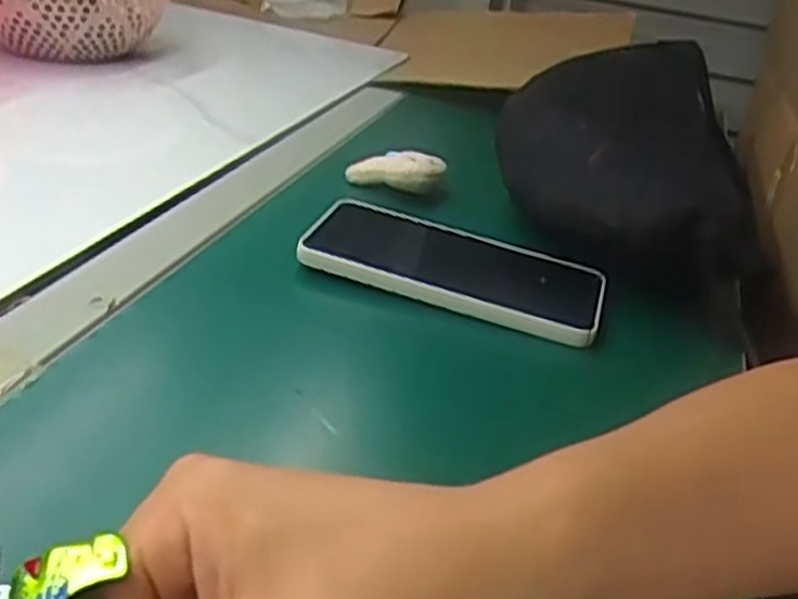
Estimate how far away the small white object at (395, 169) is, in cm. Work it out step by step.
Edge pixels: (350, 165), (442, 178)
Physical size ≈ 6.4 cm
Size in pixels = √((442 - 350)² + (178 - 165)²) = 93 px
Focal length ≈ 840 px
Depth = focal length × physical size / size in pixels = 840 × 6.4 / 93 = 57.8 cm
